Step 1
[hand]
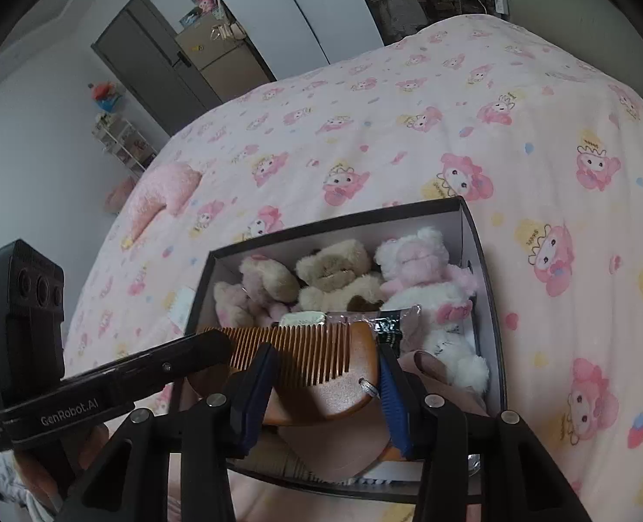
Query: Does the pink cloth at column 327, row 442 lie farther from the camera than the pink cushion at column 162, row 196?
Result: No
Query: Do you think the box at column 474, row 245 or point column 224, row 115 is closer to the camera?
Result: The box at column 474, row 245 is closest.
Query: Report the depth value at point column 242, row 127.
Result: Looks like 753 mm.
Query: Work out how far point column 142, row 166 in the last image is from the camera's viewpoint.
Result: Estimated at 1973 mm.
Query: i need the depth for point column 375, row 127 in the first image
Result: 457 mm.
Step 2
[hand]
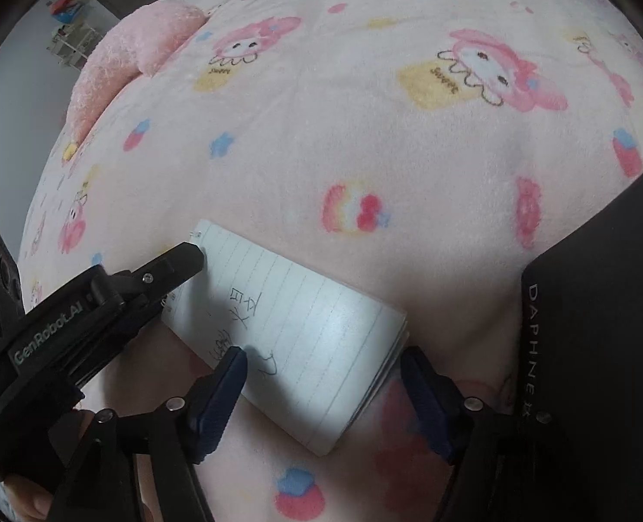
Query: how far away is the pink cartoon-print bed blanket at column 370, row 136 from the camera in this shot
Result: The pink cartoon-print bed blanket at column 370, row 136 sits about 105 mm away.
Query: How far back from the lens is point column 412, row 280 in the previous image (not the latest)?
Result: 207 mm.
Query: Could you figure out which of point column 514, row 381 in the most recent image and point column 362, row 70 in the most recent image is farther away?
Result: The more distant is point column 362, row 70 in the most recent image.
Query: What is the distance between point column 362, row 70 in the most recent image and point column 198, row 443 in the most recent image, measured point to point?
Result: ~176 mm
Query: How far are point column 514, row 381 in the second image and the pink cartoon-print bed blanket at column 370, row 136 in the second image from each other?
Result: Roughly 119 mm.
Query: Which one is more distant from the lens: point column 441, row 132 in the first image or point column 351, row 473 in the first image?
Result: Point column 441, row 132 in the first image.
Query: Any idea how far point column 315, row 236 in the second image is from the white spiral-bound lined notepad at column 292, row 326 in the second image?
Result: My estimate is 36 mm.
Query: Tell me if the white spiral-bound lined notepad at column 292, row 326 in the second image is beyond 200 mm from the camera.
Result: No
